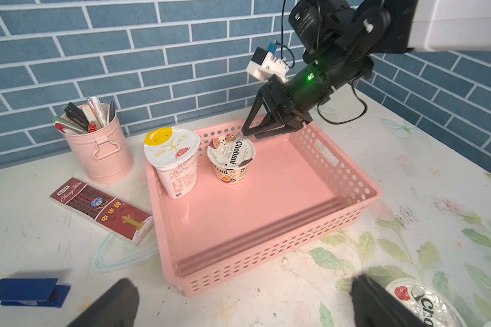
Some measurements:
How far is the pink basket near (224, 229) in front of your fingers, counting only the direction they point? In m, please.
About 0.225 metres.
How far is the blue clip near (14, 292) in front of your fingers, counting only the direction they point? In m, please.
About 0.119 metres.
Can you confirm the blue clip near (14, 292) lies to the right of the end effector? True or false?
False.
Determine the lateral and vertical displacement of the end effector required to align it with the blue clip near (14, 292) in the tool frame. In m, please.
0.295 metres to the left, 0.192 metres down.
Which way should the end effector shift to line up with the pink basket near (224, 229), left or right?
Left.
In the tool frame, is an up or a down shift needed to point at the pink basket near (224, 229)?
Down.
